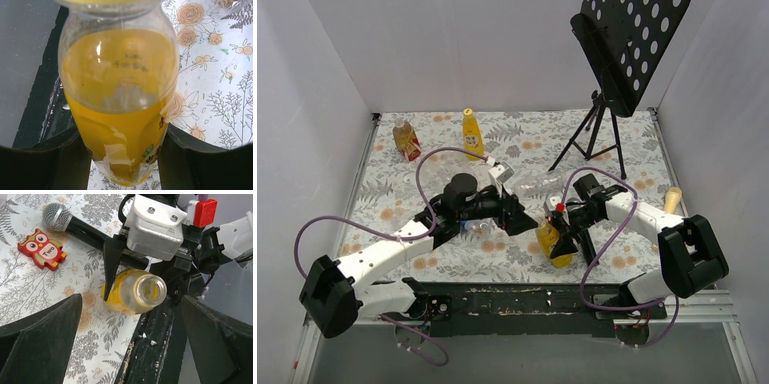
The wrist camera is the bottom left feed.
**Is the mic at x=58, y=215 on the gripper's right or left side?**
Left for the mic at x=58, y=215.

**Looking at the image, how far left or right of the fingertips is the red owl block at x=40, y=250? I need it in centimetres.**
For the red owl block at x=40, y=250: 15.9 centimetres left.

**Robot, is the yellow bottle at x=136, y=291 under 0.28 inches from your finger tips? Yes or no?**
no

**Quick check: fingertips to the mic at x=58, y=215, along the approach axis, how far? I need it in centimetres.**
20.4 centimetres ahead.

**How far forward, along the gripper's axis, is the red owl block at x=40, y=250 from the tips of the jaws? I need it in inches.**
5.9 inches along the approach axis.

